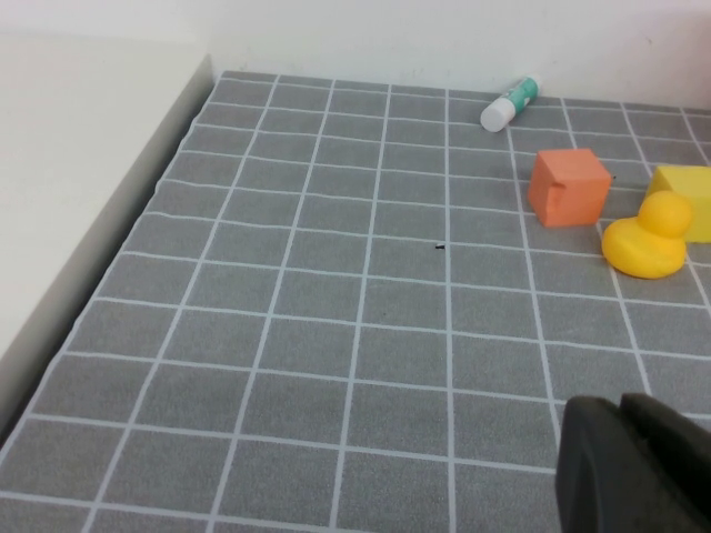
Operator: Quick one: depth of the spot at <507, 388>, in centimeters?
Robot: 33.8
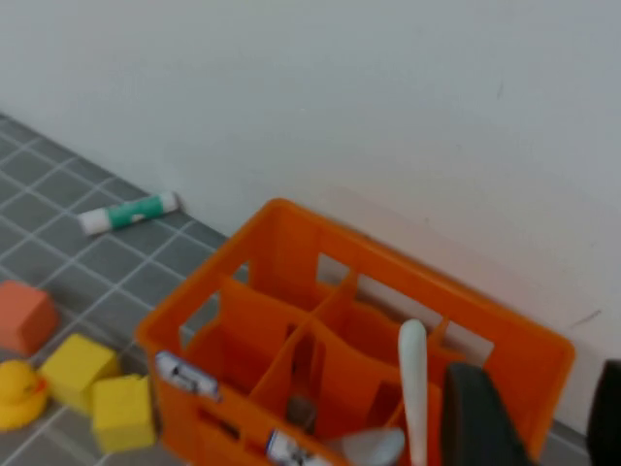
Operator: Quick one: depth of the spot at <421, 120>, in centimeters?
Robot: 36.0
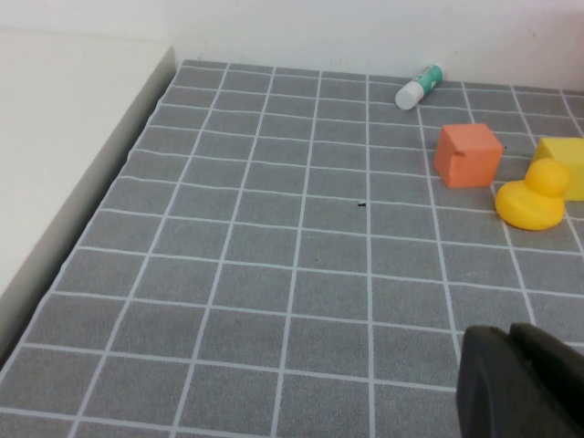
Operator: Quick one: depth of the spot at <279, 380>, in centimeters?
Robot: 30.3
